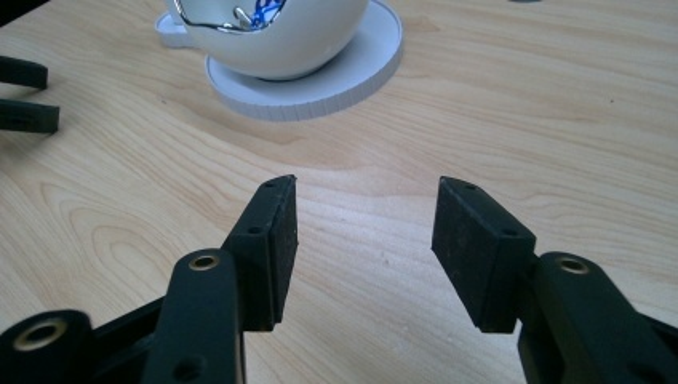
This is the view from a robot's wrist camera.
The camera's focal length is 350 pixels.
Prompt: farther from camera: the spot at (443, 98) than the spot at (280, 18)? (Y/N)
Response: Y

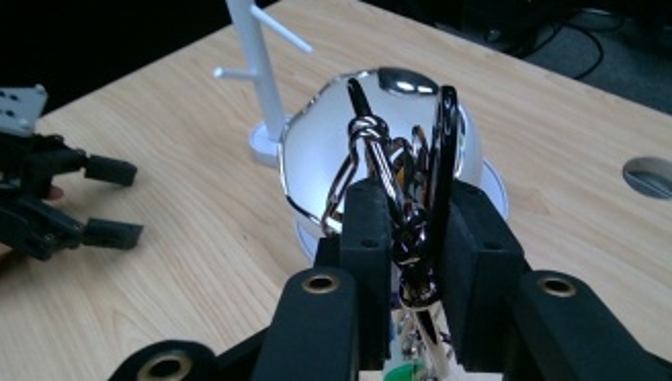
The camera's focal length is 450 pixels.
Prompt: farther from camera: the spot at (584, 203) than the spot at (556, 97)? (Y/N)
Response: N

